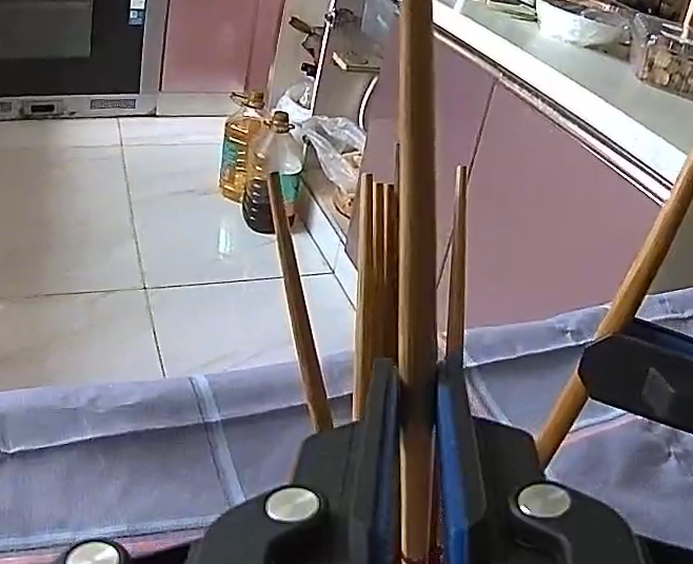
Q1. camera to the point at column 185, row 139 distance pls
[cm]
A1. 225.8

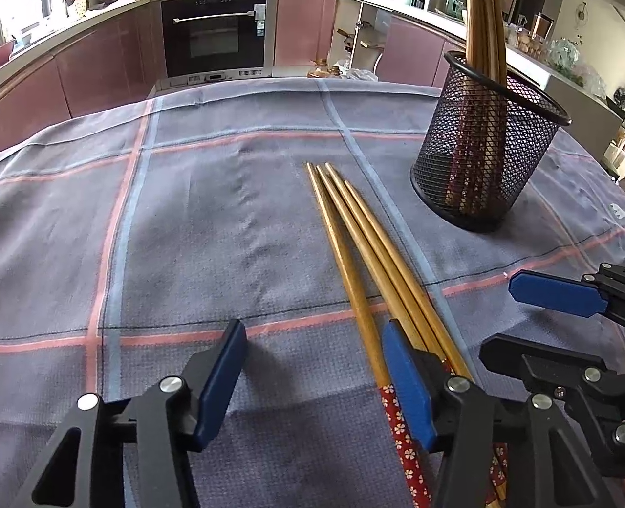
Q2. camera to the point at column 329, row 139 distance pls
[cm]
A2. 22.5

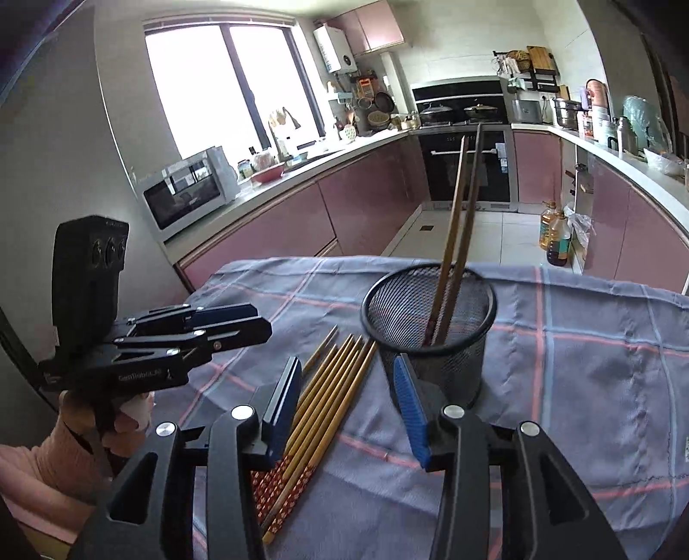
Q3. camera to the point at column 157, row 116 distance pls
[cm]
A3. 84.4

